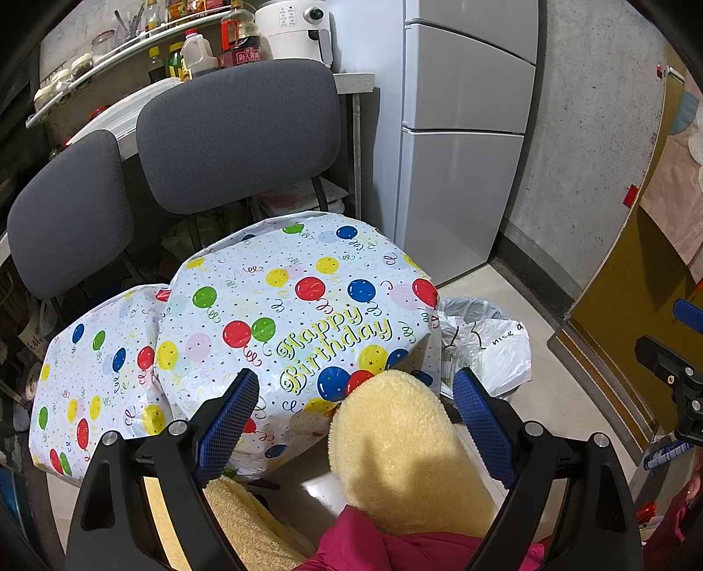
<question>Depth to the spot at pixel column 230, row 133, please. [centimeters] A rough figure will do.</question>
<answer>39</answer>
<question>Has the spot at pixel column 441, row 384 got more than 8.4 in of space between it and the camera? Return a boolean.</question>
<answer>true</answer>
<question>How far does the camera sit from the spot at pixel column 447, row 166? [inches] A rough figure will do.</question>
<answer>24</answer>
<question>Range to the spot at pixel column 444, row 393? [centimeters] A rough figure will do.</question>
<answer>49</answer>
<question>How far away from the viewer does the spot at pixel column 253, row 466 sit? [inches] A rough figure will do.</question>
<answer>14</answer>
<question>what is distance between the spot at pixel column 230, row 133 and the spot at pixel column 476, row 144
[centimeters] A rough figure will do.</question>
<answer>61</answer>
